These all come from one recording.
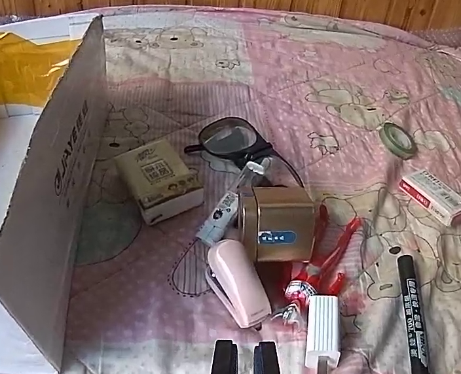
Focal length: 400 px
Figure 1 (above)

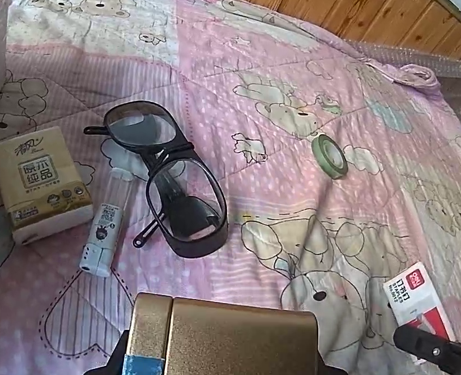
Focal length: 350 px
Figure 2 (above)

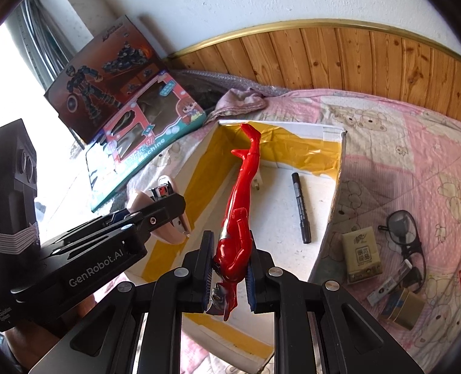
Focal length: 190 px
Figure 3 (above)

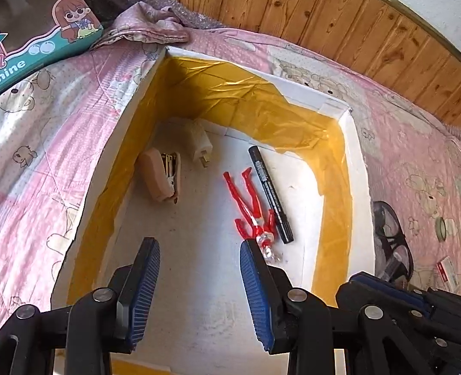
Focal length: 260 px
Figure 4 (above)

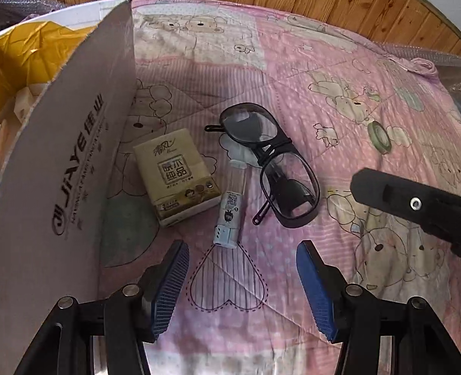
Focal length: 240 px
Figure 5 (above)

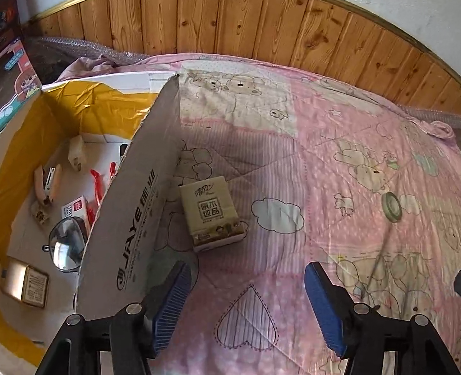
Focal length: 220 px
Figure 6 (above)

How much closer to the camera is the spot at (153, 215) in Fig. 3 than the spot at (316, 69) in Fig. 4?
387 millimeters

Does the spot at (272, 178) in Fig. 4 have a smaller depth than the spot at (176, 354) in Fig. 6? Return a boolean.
false

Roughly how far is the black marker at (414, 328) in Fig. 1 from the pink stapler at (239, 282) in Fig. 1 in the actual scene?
136 millimeters

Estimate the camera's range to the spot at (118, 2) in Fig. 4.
425 millimeters

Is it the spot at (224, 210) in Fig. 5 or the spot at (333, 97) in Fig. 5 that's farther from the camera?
the spot at (333, 97) in Fig. 5

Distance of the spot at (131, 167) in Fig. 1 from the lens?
344 millimeters

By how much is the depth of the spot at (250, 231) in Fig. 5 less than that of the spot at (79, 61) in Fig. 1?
99 millimeters

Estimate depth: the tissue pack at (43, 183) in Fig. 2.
194 millimeters

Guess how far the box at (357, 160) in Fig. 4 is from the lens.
245 millimeters

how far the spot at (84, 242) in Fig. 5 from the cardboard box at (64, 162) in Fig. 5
60 millimeters

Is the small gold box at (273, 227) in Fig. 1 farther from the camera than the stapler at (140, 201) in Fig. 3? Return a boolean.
true

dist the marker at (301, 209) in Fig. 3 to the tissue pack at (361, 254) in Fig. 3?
127 millimeters

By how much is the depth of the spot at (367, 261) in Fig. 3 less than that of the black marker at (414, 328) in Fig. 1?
70 millimeters

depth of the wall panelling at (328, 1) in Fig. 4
413 millimeters

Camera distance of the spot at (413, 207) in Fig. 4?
409 millimeters

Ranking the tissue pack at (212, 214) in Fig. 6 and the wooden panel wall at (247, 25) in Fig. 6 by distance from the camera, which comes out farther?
the wooden panel wall

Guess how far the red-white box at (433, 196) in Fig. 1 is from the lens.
357 millimeters

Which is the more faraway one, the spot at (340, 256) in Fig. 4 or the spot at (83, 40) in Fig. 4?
the spot at (83, 40) in Fig. 4

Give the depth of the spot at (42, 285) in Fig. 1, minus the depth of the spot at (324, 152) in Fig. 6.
-120 millimeters

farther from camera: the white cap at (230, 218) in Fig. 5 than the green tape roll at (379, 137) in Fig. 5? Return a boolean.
false

